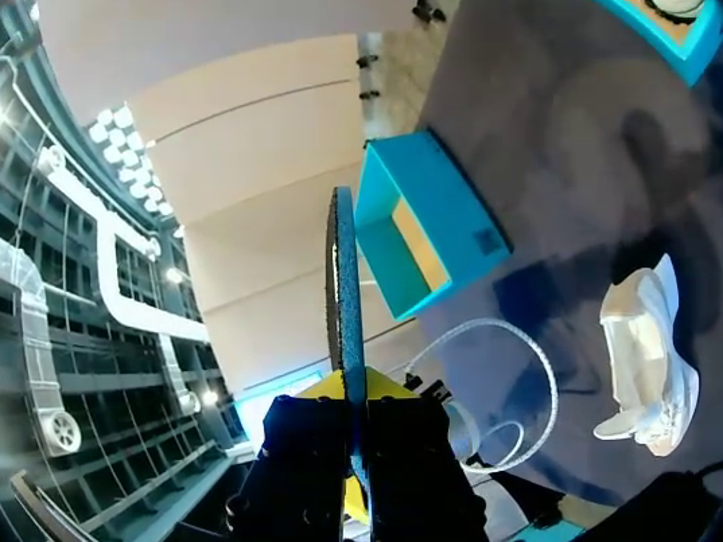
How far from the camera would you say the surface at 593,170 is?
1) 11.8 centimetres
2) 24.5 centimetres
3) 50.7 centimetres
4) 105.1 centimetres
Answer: 2
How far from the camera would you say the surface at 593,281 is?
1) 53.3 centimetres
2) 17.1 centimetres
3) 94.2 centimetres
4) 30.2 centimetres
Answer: 4
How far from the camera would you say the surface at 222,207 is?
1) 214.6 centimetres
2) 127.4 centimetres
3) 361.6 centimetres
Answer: 1
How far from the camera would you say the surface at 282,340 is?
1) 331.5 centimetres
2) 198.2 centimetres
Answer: 2
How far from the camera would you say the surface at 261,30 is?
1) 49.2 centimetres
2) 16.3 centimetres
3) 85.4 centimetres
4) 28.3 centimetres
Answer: 3
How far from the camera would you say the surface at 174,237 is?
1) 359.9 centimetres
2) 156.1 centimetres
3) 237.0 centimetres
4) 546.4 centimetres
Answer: 4
